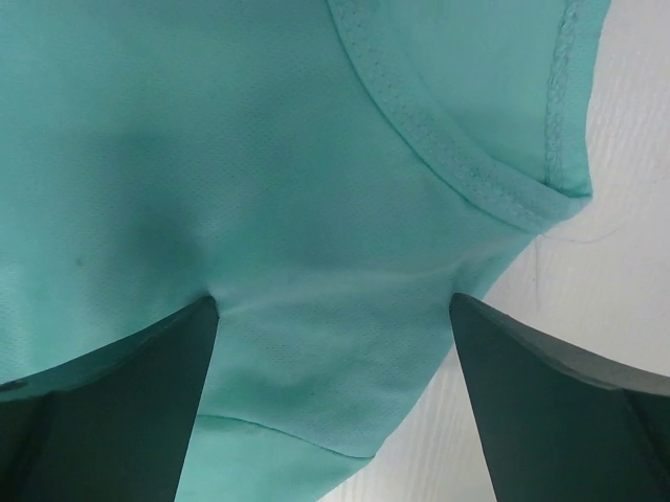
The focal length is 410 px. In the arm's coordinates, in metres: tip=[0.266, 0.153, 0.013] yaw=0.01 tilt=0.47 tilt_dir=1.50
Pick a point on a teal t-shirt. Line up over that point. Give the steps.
Teal t-shirt: at (336, 164)
Spot straight below the gripper: (338, 301)
Offset right in the picture ~ 0.000 m
Offset up in the picture ~ 0.050 m
Picture right, in the arm's axes = (cos(yaw), sin(yaw)) = (cos(0.01), sin(0.01)) = (1.000, 0.010)
Picture up, in the arm's axes = (-sin(yaw), cos(yaw)) = (-0.010, 1.000)
Move = offset right * picture right + offset up * picture up = 0.000 * (1.000, 0.010) + 0.050 * (-0.010, 1.000) = (-0.001, 0.050) m
New position = tip + move = (0.266, 0.153) + (-0.001, 0.050) = (0.265, 0.203) m
Distance to move = sqrt((-0.001)**2 + 0.050**2) = 0.050 m
Lined up before moving (within 0.02 m)? 0.050 >= 0.02, so no
